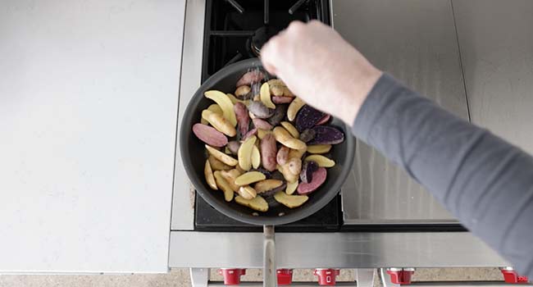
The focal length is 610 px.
How far is the potato @ (268, 152) from the purple potato @ (327, 135)? Round it. Write numbers in words.
eleven centimetres
What's the depth of the purple potato @ (327, 135) in this frame? Round it. Write numbers in words.
one hundred seven centimetres
I'm curious how wide the purple potato @ (327, 135) is. Round it. Write numbers in words.
three centimetres
Compared to 1 centimetre, is the potato @ (268, 152) wider?
yes
